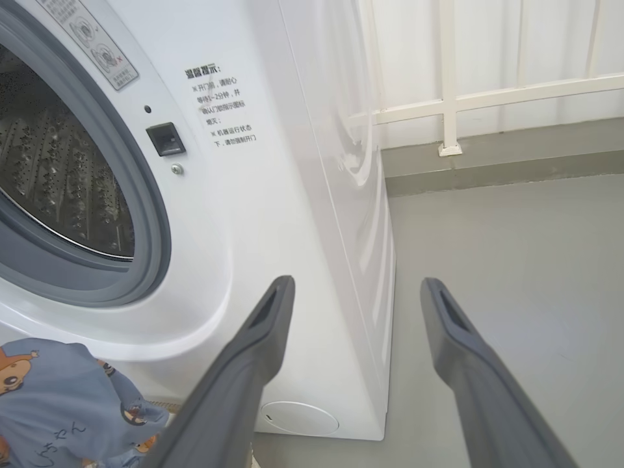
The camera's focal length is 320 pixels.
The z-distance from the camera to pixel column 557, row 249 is 634 millimetres.
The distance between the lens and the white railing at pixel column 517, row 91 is 798 millimetres.
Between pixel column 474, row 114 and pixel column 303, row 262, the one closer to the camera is pixel column 303, row 262.
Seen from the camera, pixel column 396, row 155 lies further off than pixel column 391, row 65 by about 157 millimetres.
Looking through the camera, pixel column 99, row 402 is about 265 millimetres away.
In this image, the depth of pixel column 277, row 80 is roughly 185 millimetres.
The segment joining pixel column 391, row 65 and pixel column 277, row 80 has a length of 819 millimetres.
